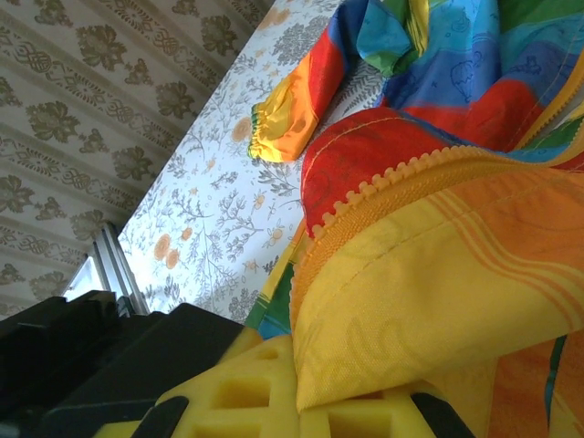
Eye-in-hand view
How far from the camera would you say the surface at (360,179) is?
Its depth is about 79 mm.
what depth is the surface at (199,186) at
The surface at (199,186) sits about 510 mm away.
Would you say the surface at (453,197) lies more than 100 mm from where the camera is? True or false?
False.
